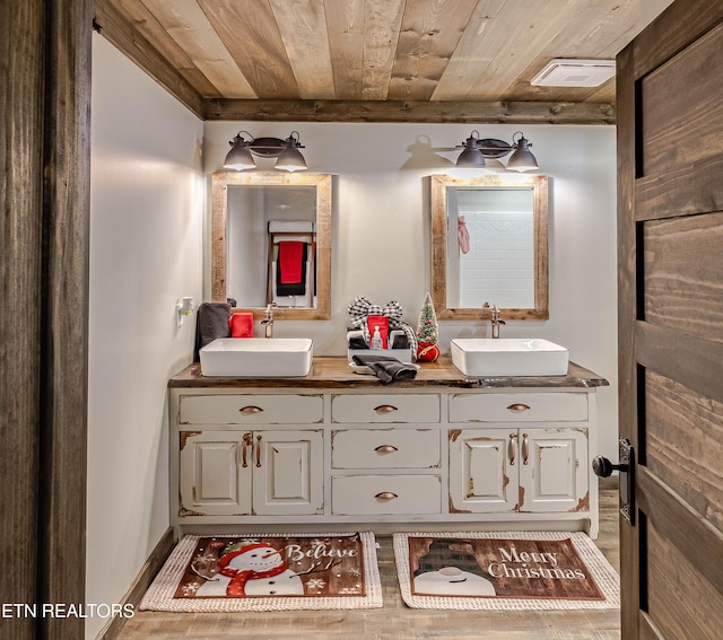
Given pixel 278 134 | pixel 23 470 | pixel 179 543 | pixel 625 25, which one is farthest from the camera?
pixel 278 134

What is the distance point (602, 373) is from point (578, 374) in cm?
66

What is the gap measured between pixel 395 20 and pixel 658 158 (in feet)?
4.82

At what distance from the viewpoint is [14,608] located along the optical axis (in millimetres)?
605

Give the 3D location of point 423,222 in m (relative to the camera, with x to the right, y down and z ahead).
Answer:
(0.38, -0.59, 3.37)

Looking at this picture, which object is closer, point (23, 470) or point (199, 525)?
point (23, 470)

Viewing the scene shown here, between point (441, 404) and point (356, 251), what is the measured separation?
44.0 inches

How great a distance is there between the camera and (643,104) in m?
1.14

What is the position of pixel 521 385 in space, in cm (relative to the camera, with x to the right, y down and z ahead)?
(79, 33, 274)

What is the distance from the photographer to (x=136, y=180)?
223 cm

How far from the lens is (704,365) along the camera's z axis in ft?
2.90

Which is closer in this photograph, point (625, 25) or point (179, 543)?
point (625, 25)

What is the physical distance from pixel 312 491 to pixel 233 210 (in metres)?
1.70

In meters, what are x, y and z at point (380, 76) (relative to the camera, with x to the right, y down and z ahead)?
(0.10, -1.25, 2.82)

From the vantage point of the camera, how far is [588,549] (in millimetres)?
2680

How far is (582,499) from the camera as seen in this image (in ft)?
9.16

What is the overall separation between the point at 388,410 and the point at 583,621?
1.20 m

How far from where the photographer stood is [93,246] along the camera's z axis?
1.86 m

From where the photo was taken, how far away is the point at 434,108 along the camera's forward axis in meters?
3.29

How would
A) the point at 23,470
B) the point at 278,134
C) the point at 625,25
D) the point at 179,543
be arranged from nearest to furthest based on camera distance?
1. the point at 23,470
2. the point at 625,25
3. the point at 179,543
4. the point at 278,134

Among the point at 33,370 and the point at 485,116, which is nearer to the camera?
the point at 33,370

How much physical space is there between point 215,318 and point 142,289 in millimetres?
866

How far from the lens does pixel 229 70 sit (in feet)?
9.05
